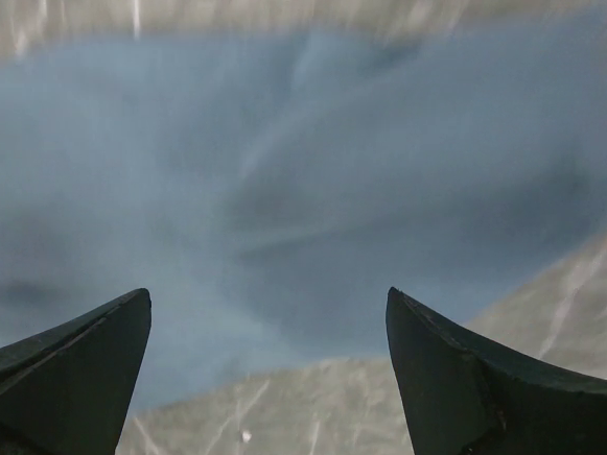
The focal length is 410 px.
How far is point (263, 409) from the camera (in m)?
0.27
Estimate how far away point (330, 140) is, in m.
0.20
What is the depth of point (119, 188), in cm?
24.4
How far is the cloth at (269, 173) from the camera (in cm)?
22.4
